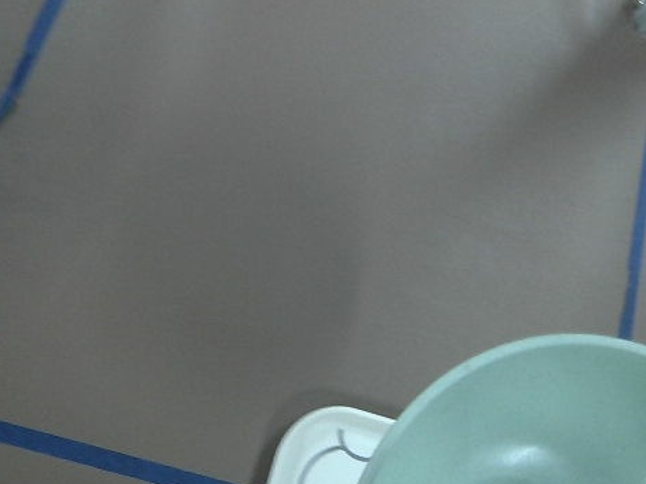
<question>How far into the scene is the bowl at x=558, y=479, counting from the camera?
[A] 357 mm
[B] 207 mm</question>
<answer>B</answer>
<question>How far into the scene is point x=199, y=113, counting from the camera?
[A] 376 mm
[B] 213 mm</question>
<answer>A</answer>
<question>How far into the scene is point x=281, y=363, counting from the camera?
[A] 350 mm
[B] 648 mm
[C] 1200 mm</question>
<answer>A</answer>
<question>How far into the scene is point x=70, y=160, counting from the camera?
[A] 122 mm
[B] 350 mm
[C] 206 mm</question>
<answer>B</answer>
